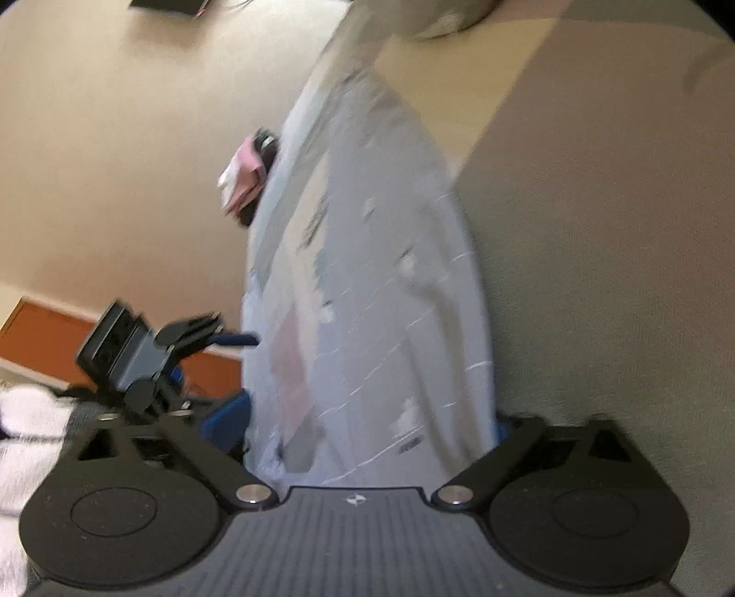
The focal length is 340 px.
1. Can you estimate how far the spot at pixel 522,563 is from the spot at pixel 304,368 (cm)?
32.3
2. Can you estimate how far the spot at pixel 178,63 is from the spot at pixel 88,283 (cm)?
160.0
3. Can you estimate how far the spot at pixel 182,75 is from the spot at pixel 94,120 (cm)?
60.0
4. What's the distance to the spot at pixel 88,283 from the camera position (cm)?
188.5
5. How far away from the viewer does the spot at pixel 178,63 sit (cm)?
124.5
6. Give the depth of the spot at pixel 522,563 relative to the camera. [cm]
3.9
